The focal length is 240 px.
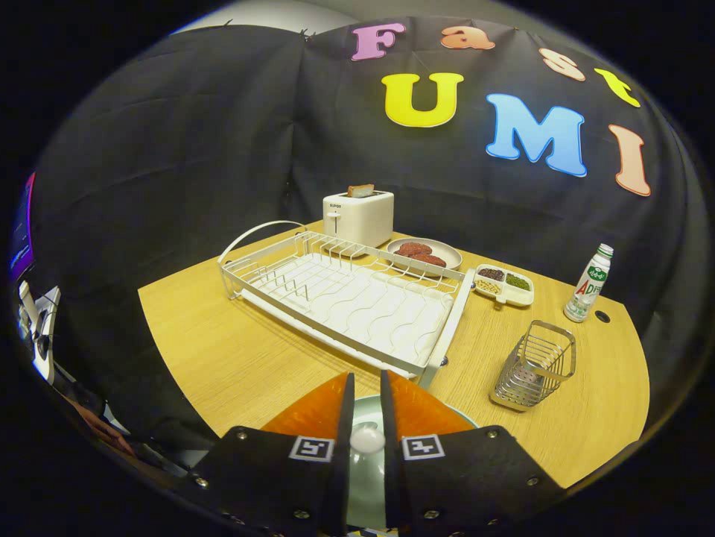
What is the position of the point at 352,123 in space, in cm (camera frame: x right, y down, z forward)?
(-2.7, -63.0, 77.0)

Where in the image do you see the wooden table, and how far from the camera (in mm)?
(223, 350), 315 mm

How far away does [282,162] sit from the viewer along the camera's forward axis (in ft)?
3.075

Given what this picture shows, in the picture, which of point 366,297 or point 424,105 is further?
point 424,105

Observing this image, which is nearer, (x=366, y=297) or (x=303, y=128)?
(x=366, y=297)

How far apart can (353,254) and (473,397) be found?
1.451ft

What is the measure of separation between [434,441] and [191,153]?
101.9 centimetres

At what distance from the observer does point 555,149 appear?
453mm

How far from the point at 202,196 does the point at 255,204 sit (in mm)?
243

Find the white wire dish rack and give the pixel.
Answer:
(342, 298)

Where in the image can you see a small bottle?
[589, 283]

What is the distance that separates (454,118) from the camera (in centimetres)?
59.0

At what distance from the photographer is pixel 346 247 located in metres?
0.578

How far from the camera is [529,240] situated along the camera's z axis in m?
0.623

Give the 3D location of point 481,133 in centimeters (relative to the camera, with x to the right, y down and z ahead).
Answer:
(37.2, -48.4, 57.1)

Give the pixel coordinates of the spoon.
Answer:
(366, 438)

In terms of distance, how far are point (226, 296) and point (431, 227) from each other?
0.669 m

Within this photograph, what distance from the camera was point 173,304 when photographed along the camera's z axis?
0.416 m

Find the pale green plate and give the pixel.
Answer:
(364,408)

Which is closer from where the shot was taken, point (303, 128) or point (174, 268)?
point (174, 268)

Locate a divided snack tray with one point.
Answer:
(503,285)

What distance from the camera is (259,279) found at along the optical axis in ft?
1.618

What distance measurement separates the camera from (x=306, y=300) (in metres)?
0.432
